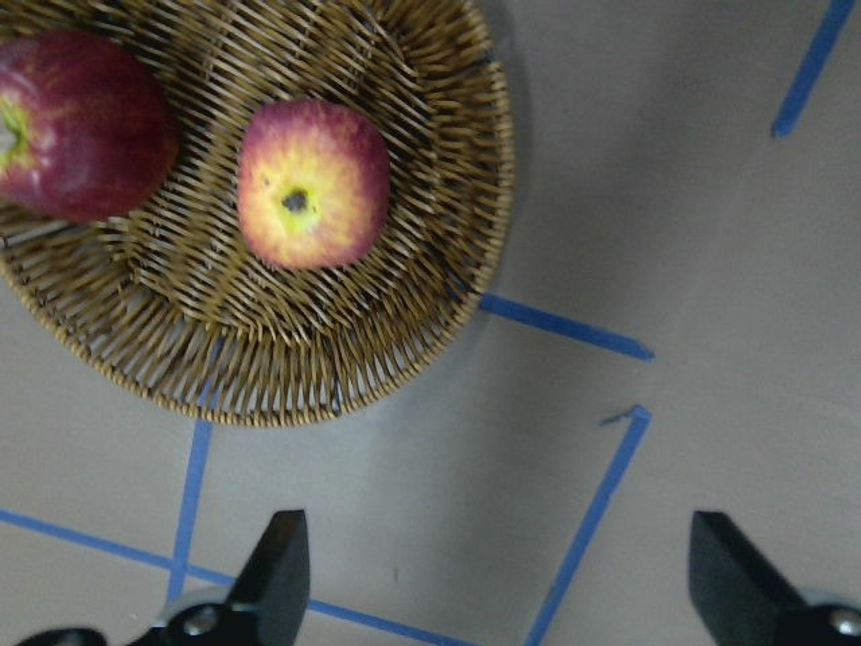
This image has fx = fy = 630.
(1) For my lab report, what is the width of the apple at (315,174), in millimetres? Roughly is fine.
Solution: Approximately 61 mm
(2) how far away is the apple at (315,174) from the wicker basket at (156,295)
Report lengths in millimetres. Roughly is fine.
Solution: Approximately 146 mm
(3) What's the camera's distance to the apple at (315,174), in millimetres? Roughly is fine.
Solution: Approximately 249 mm
